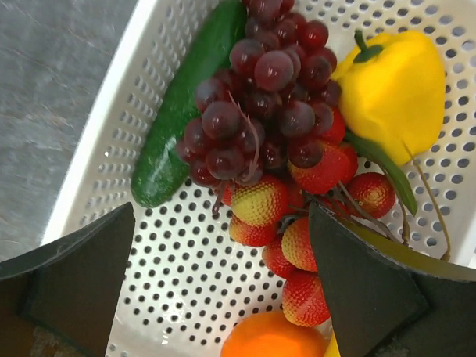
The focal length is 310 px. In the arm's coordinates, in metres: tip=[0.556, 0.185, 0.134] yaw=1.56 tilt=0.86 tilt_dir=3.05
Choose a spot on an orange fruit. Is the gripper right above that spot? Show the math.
Orange fruit: pixel (265, 335)
Where the gripper would land: (210, 193)
Gap right in the image ≈ 0.036 m
Gap up in the image ≈ -0.098 m
Image right, in the arm's axes = (cos(yaw), sin(yaw)) = (cos(1.56), sin(1.56)) = (0.011, 1.000)
Image up, in the arm's axes = (-sin(yaw), cos(yaw)) = (-1.000, 0.011)
Move = gap right * image right + gap up * image up = 0.036 * (0.011, 1.000) + (-0.098) * (-1.000, 0.011) = (0.098, 0.035) m
New position = tip + move = (0.556, 0.185) + (0.098, 0.035) = (0.654, 0.220) m
Distance to move = sqrt(0.098^2 + 0.035^2) = 0.104 m
Lined up (within 0.02 m)? 0.104 >= 0.02, so no
